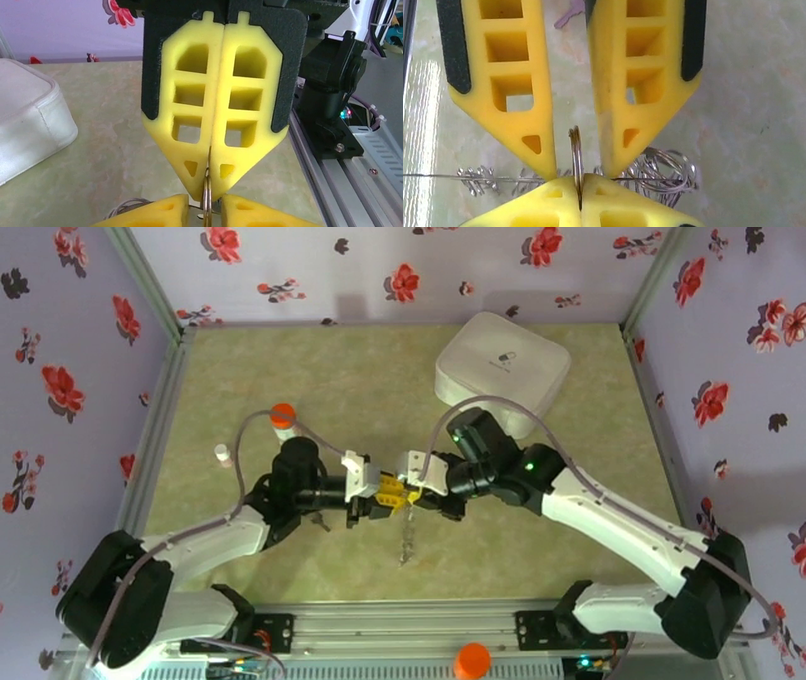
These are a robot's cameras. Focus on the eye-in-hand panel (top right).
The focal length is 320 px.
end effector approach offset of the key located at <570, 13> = 256 mm
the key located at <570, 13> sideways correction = 6 mm to the left
